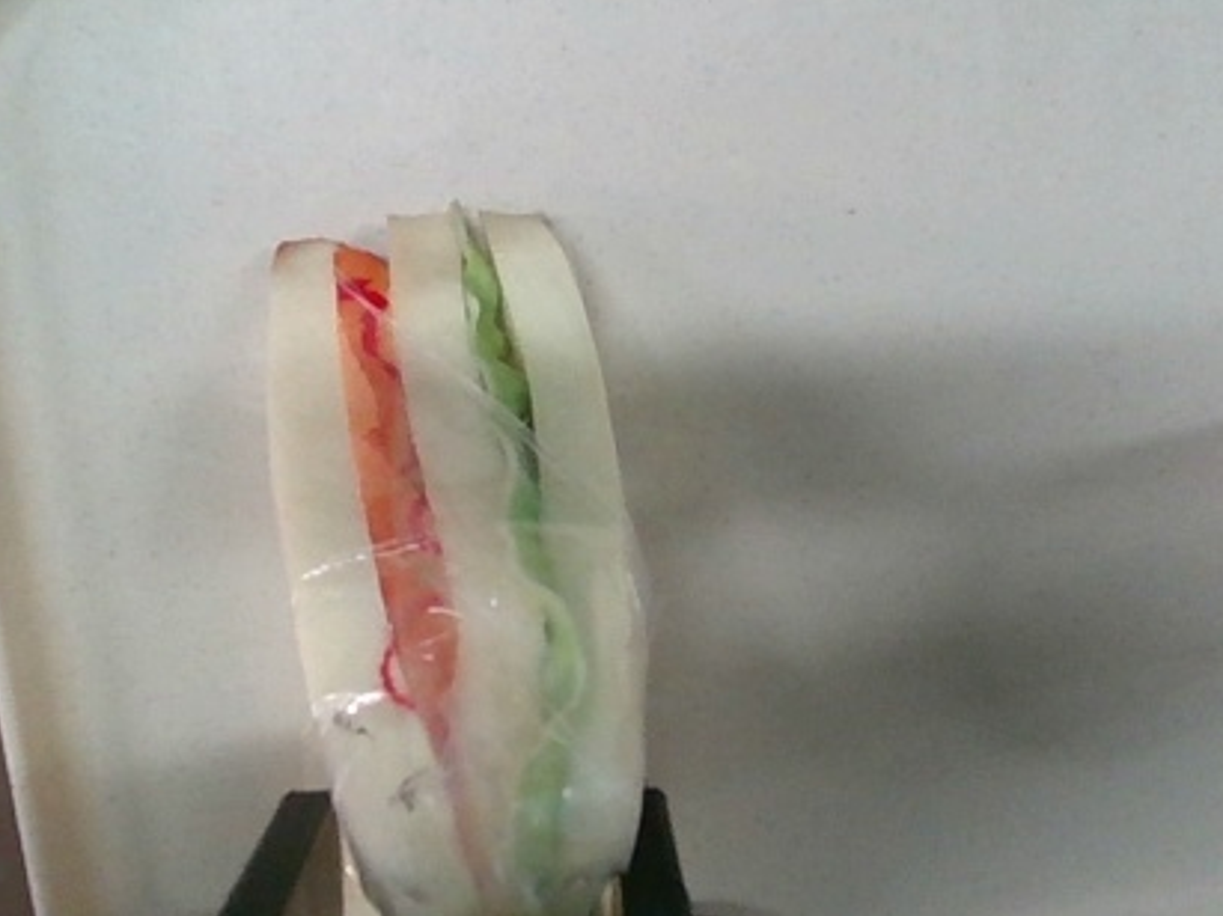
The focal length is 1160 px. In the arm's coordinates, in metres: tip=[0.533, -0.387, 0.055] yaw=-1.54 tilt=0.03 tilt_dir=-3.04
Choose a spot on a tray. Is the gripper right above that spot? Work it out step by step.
Tray: at (1016, 114)
Spot straight below the gripper: (462, 794)
Gap right in the picture ~ 0.093 m
Gap up in the picture ~ 0.095 m
Picture right, in the arm's axes = (cos(yaw), sin(yaw)) = (cos(-1.54), sin(-1.54)) = (0.031, -1.000)
Picture up, in the arm's axes = (-sin(yaw), cos(yaw)) = (1.000, 0.031)
Move = gap right * picture right + gap up * picture up = 0.093 * (0.031, -1.000) + 0.095 * (1.000, 0.031) = (0.098, -0.090) m
New position = tip + move = (0.533, -0.387) + (0.098, -0.090) = (0.631, -0.477) m
Distance to move = sqrt(0.098**2 + (-0.090)**2) = 0.133 m
Lined up (within 0.02 m)? 0.133 >= 0.02, so no
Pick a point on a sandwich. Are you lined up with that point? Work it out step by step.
Sandwich: at (447, 646)
Spot straight below the gripper: (462, 794)
Gap right in the picture ~ 0.000 m
Gap up in the picture ~ 0.029 m
Picture right, in the arm's axes = (cos(yaw), sin(yaw)) = (cos(-1.54), sin(-1.54)) = (0.031, -1.000)
Picture up, in the arm's axes = (-sin(yaw), cos(yaw)) = (1.000, 0.031)
Move = gap right * picture right + gap up * picture up = 0.000 * (0.031, -1.000) + 0.029 * (1.000, 0.031) = (0.029, 0.001) m
New position = tip + move = (0.533, -0.387) + (0.029, 0.001) = (0.562, -0.386) m
Distance to move = sqrt(0.029**2 + 0.001**2) = 0.029 m
Lined up (within 0.02 m)? 0.029 >= 0.02, so no
